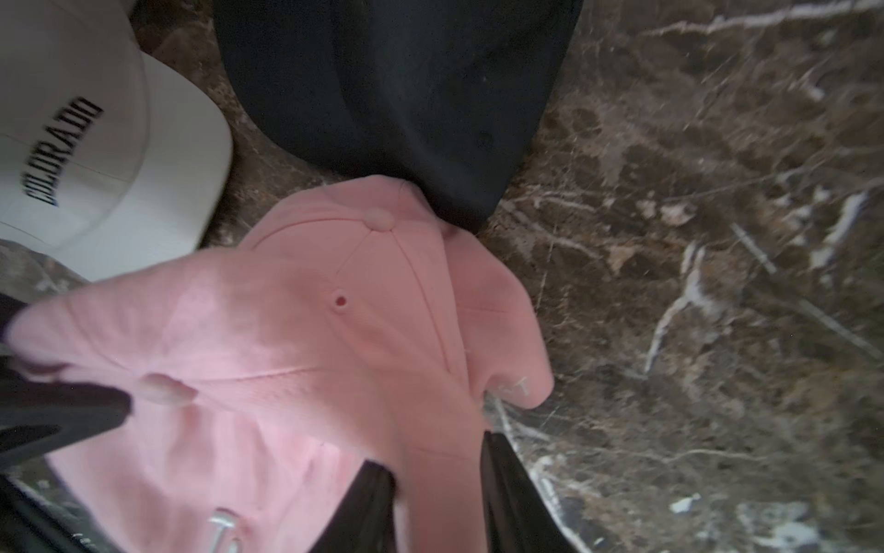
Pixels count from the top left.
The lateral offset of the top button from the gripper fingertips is 30 millimeters left.
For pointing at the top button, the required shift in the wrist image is up.
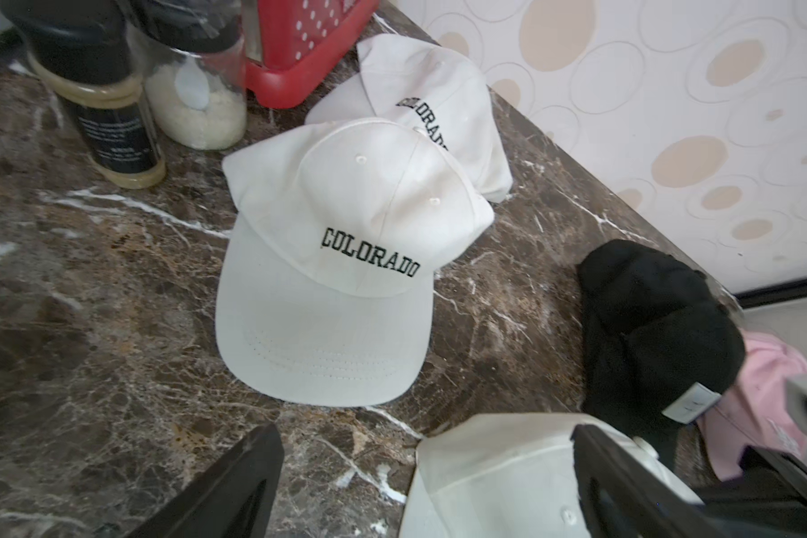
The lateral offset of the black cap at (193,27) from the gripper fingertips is 128 millimeters left.
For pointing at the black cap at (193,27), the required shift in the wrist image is up.
